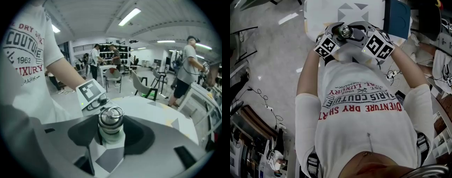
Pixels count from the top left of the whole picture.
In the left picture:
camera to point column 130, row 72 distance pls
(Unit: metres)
Approximately 3.459 metres.

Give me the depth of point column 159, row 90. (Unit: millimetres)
Roughly 1657 millimetres from the viewpoint.

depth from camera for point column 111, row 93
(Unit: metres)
1.704 metres from the camera.

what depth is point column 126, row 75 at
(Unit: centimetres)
Somewhere near 334.8 centimetres.

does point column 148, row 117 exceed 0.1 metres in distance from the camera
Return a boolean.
True

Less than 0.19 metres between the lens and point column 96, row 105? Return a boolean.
True

